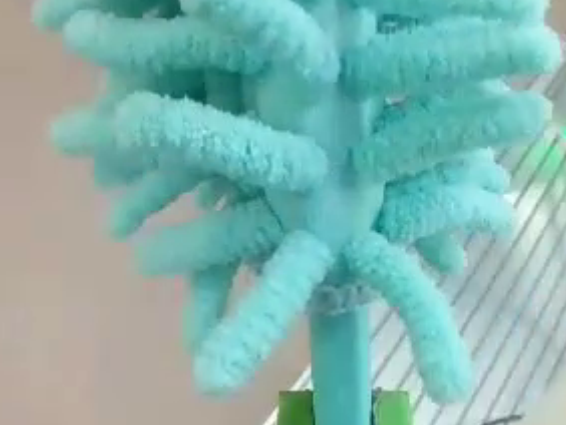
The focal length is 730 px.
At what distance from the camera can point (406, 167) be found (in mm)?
97

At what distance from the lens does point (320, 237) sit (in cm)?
9.9

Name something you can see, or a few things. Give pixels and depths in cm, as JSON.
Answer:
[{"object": "fluffy teal chenille duster", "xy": [314, 25], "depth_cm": 8.8}]

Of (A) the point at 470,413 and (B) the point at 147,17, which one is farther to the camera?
(A) the point at 470,413

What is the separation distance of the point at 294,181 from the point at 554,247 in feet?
3.212

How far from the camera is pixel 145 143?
0.087 metres

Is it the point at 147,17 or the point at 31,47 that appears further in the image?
the point at 31,47

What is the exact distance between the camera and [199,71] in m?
0.094

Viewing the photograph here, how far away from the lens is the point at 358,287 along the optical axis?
0.107 meters

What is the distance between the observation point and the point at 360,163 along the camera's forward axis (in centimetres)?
9.7

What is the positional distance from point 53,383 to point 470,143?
1.448 feet

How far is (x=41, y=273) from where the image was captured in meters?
0.499

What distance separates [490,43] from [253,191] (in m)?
0.038

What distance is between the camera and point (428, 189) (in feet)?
0.345

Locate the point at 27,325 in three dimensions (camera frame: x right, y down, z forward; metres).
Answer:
(-0.179, 0.076, 0.482)

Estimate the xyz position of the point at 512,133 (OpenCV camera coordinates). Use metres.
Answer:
(0.031, -0.011, 0.095)

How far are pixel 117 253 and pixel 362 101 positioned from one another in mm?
459

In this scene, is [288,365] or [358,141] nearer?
[358,141]
